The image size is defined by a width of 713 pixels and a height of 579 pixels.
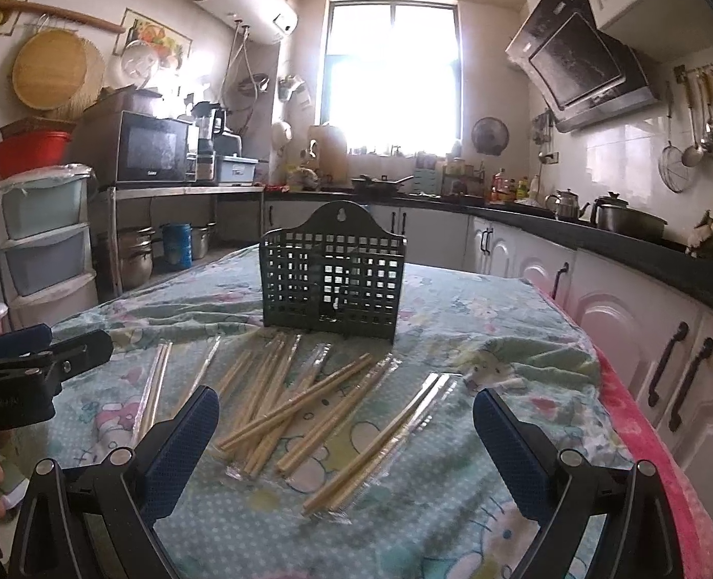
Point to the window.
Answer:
(392,75)

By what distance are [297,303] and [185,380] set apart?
17.1 centimetres

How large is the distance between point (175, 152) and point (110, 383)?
1141 millimetres

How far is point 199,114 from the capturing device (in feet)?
3.954

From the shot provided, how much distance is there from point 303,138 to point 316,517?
2.489m

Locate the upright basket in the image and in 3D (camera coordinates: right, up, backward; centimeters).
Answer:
(331,280), at (-3.0, 1.1, -37.3)

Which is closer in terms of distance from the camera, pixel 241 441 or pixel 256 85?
pixel 241 441

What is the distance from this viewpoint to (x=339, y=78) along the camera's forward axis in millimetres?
2192

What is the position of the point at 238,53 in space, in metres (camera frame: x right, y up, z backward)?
(-0.770, 1.610, -1.564)

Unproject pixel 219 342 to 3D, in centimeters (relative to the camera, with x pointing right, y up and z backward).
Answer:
(-15.8, -6.1, -33.7)

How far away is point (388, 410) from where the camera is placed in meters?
0.253

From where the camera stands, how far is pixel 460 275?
737 mm

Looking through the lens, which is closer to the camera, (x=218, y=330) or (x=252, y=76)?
(x=218, y=330)

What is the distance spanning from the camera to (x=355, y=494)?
6.36 inches

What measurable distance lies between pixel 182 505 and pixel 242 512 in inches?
1.53

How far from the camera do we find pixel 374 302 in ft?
1.223

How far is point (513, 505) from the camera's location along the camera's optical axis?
0.480ft

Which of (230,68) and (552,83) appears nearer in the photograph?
(552,83)

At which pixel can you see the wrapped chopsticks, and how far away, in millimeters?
(298, 402), 249 millimeters

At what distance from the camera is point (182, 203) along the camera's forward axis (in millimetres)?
1589
